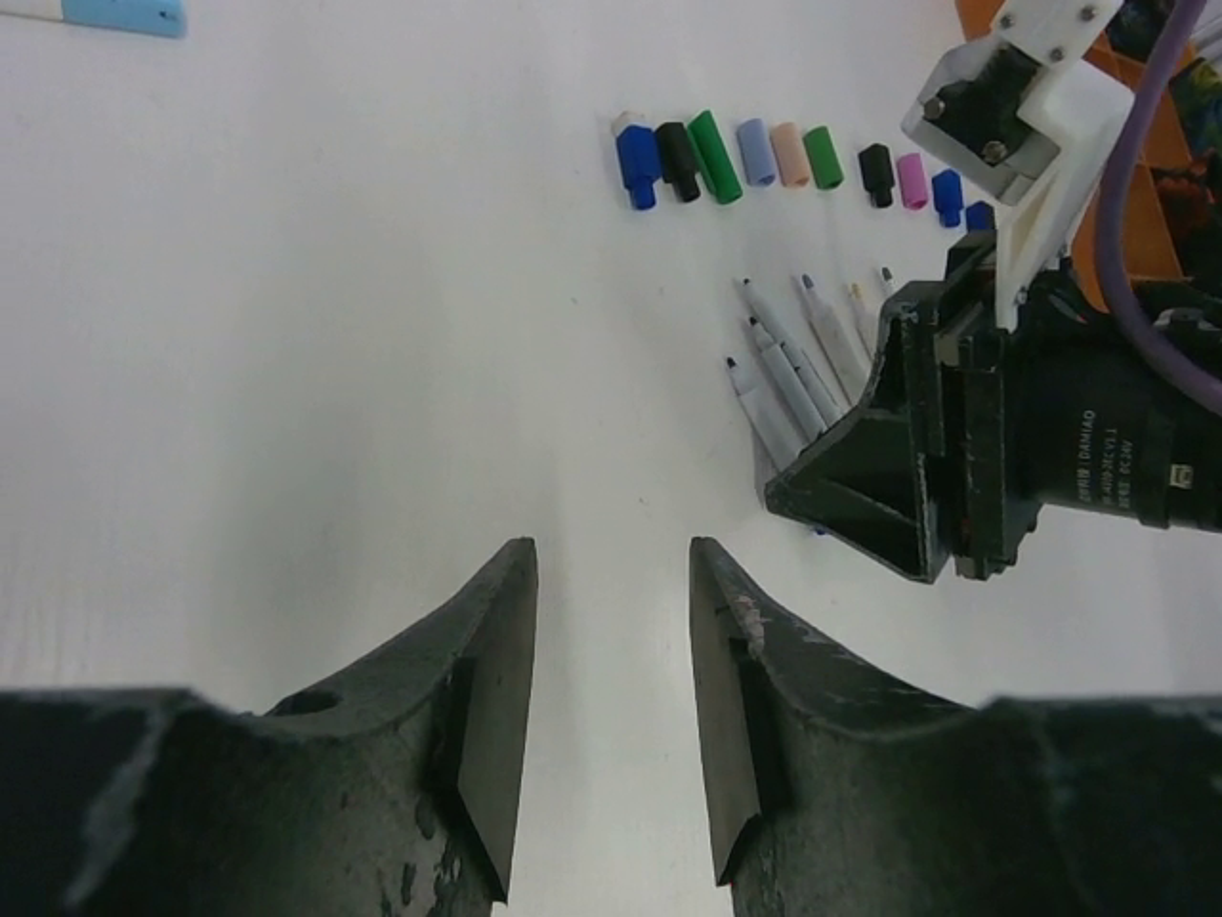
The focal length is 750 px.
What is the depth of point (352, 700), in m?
0.073
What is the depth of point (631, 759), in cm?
26.0
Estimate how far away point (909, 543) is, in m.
0.261
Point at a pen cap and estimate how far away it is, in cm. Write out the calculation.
Pixel: (791, 153)
Edge pixels: (781, 122), (800, 188)
Apparent size = sqrt((800 - 781)^2 + (188 - 122)^2) = 69 px
Real size: about 3.5 cm
Distance from the camera = focal length * real size / apparent size = 750 * 3.5 / 69 = 38.0 cm
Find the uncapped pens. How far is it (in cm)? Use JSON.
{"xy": [799, 362], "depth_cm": 33.4}
